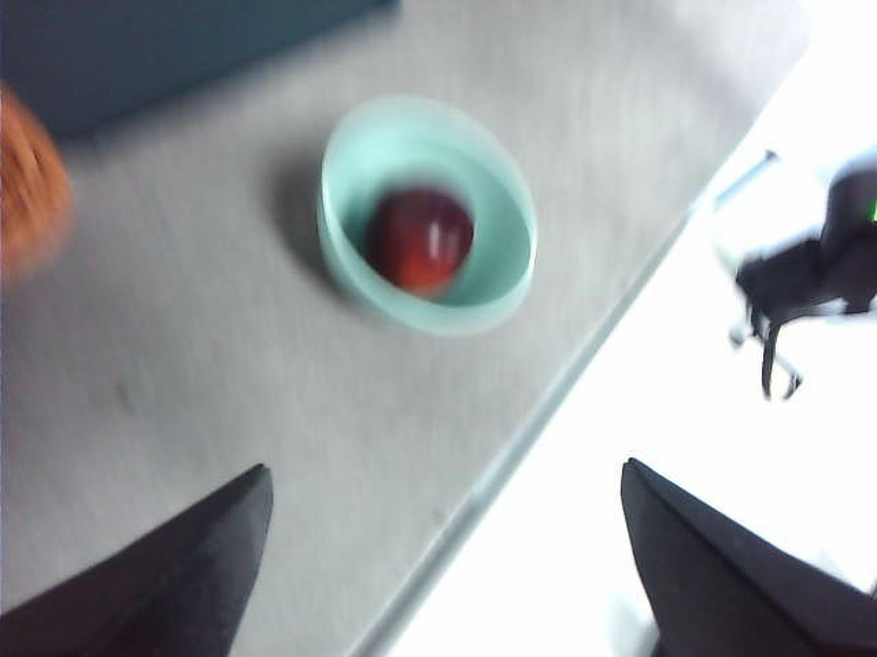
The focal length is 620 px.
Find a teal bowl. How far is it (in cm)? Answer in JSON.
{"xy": [393, 143], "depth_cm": 33.6}
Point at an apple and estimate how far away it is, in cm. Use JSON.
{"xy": [418, 232], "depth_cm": 30.4}
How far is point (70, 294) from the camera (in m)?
0.269
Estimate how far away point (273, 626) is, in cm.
26.6
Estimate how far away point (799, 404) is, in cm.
48.7
